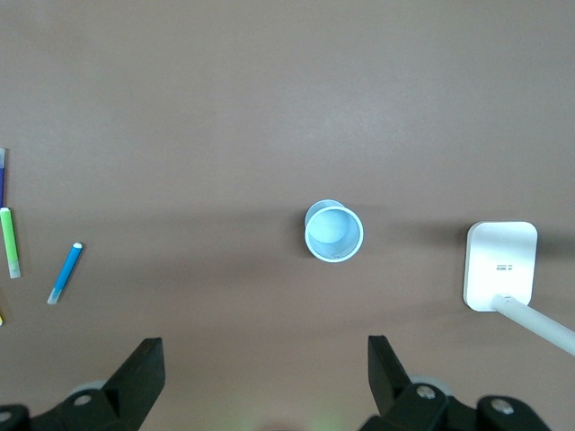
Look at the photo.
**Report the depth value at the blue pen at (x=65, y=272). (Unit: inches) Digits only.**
25.3

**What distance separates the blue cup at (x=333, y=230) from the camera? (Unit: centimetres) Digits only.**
62.5

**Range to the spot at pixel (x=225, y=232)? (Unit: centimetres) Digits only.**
63.7

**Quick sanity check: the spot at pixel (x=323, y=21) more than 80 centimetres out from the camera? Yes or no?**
No

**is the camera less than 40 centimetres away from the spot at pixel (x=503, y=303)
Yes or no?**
No

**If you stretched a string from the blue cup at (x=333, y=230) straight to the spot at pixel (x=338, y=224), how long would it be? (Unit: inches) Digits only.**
0.5

